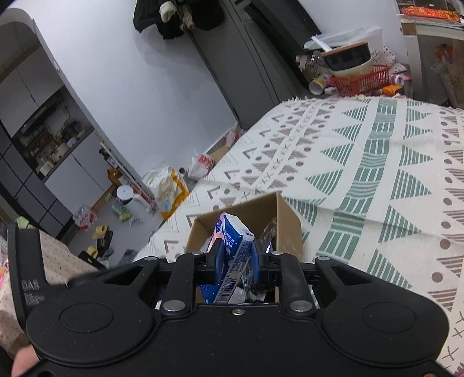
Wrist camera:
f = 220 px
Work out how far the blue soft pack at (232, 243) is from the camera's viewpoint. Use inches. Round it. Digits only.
5

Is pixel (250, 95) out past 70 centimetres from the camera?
Yes.

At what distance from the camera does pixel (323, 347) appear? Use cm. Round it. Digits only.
4

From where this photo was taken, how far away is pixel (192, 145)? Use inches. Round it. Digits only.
59

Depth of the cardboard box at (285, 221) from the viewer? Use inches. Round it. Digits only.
11

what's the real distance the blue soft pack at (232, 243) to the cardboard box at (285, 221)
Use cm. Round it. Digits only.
15

